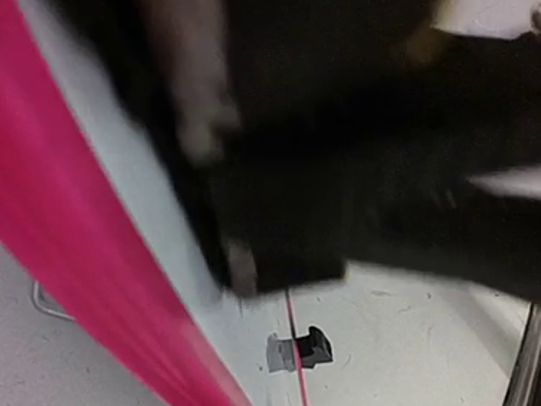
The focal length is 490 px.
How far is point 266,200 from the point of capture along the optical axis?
0.173 feet

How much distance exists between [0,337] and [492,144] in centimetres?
22.4

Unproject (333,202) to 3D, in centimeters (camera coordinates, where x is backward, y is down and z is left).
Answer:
(-5.1, 0.0, -0.7)

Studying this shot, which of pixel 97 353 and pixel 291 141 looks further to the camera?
pixel 97 353

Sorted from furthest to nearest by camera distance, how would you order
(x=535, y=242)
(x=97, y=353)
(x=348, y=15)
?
(x=97, y=353)
(x=535, y=242)
(x=348, y=15)

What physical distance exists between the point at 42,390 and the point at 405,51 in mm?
216

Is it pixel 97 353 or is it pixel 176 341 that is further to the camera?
pixel 97 353

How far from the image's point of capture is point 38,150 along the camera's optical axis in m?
0.039

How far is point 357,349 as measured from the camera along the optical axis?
33.9cm

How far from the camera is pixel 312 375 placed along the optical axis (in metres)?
0.296

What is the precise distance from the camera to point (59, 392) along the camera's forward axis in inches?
7.86

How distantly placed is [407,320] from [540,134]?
1.266 ft

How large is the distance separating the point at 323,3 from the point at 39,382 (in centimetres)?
21.7

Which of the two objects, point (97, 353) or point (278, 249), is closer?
point (278, 249)

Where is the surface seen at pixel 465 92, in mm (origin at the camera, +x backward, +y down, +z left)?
(-39, -9, -17)

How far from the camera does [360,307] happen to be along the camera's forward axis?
1.212ft

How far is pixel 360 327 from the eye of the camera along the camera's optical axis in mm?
356

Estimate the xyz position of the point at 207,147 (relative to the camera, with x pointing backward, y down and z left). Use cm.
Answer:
(-5.1, -0.6, 0.7)

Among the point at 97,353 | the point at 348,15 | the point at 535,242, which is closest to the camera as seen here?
the point at 348,15

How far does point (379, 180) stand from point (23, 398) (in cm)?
20.4

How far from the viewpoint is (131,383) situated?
22.5 centimetres

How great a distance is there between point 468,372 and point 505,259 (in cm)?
40.4

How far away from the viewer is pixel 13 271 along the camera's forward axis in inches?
8.74
